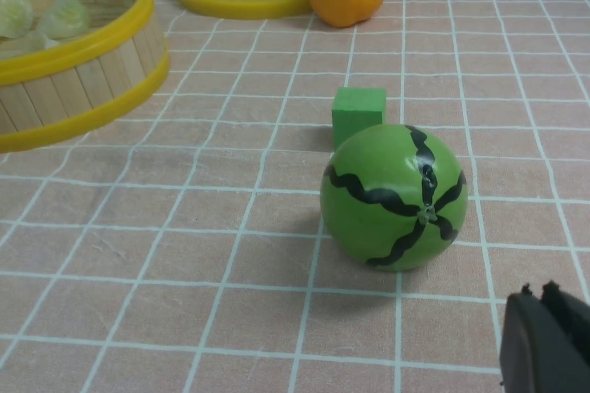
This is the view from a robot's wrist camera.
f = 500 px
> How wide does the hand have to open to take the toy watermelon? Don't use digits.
Seventy-five millimetres
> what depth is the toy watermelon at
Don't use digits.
Two hundred thirty-four millimetres
